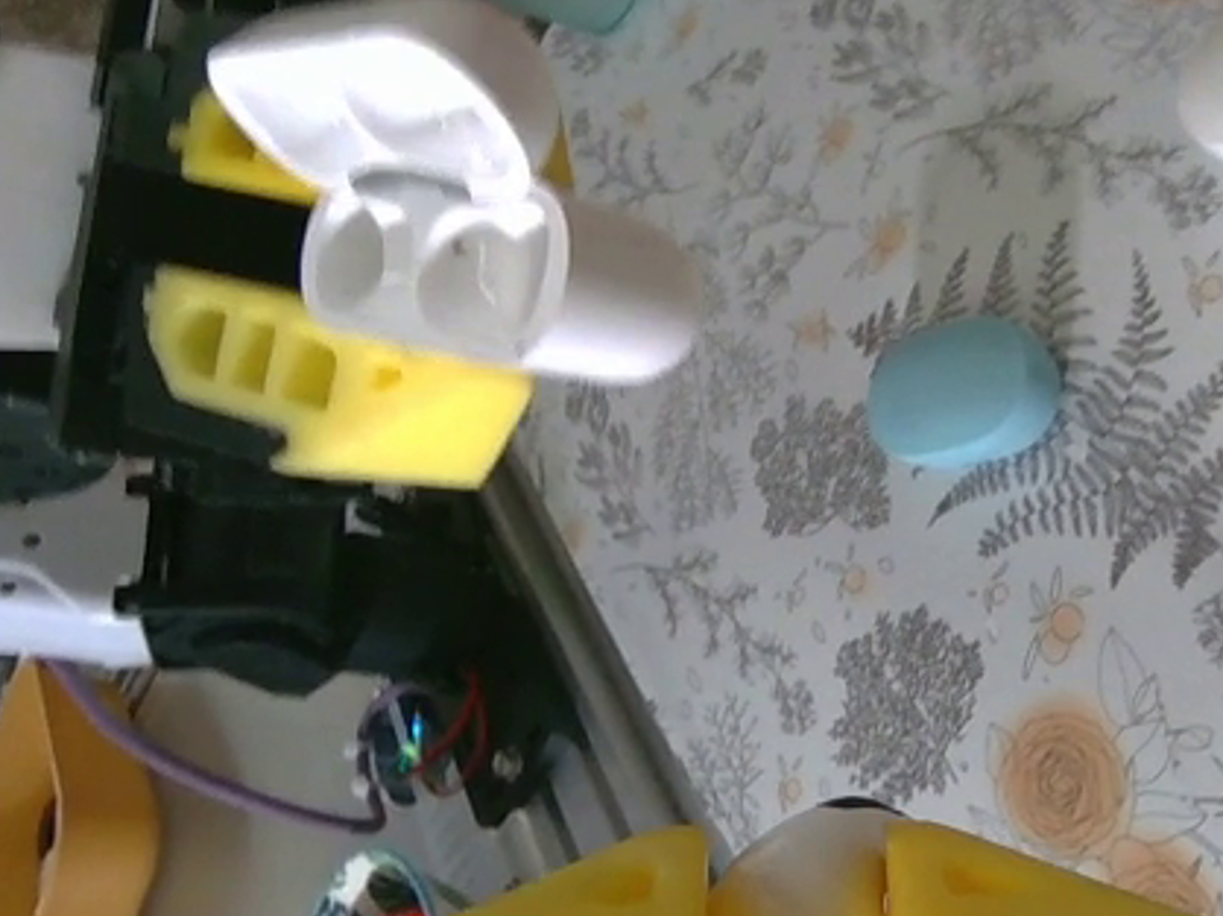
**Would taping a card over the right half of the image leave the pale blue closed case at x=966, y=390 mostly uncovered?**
no

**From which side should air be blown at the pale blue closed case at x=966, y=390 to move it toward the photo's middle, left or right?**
right

